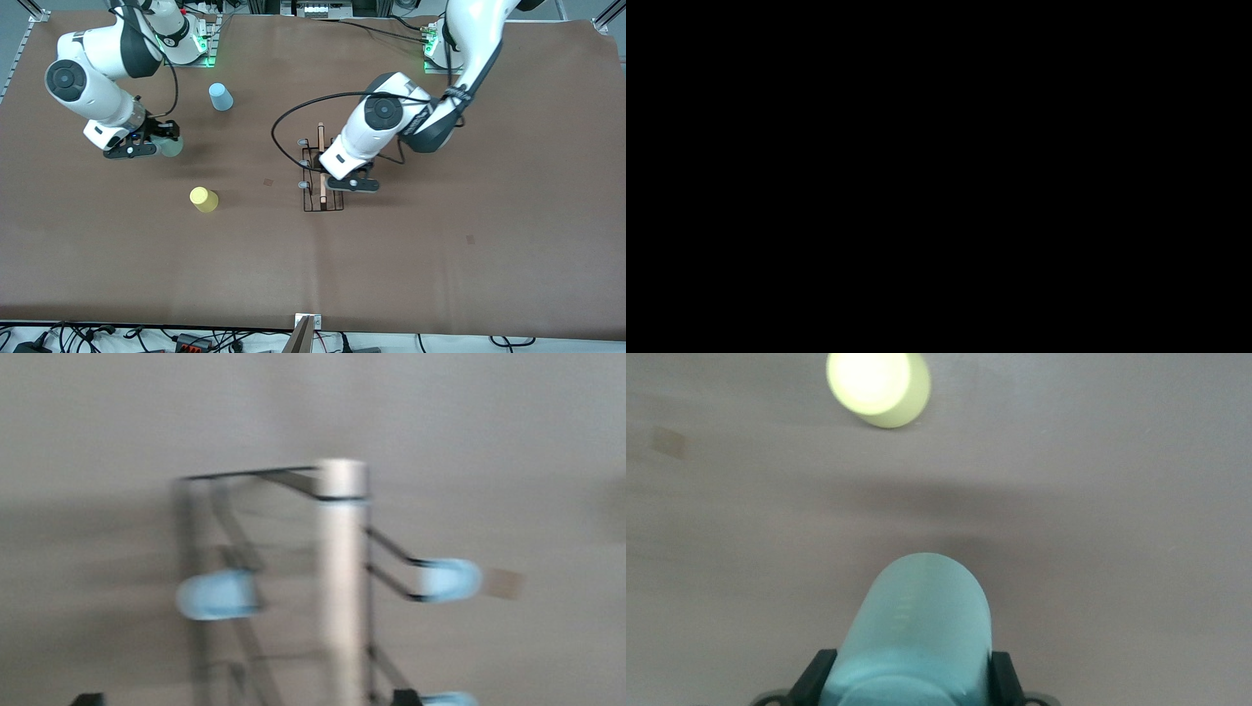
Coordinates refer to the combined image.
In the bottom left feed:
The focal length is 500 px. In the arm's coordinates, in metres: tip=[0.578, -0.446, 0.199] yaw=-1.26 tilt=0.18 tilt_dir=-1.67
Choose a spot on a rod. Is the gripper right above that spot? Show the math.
Rod: pixel (340, 624)
Where the gripper would land: (221, 555)
Error right in the picture ≈ 0.046 m
Error up in the picture ≈ 0.001 m
Picture right, in the arm's axes = (cos(yaw), sin(yaw)) = (cos(-1.26), sin(-1.26)) = (0.306, -0.952)
Picture up, in the arm's axes = (-sin(yaw), cos(yaw)) = (0.952, 0.306)
Move = error right × picture right + error up × picture up = 0.046 × (0.306, -0.952) + 0.001 × (0.952, 0.306) = (0.015, -0.043) m
Target = tip + move = (0.578, -0.446) + (0.015, -0.043) = (0.593, -0.489) m
Distance to move = √(0.015² + (-0.043)²) = 0.046 m
Lined up (within 0.02 m)? 0.046 ≥ 0.02, so no
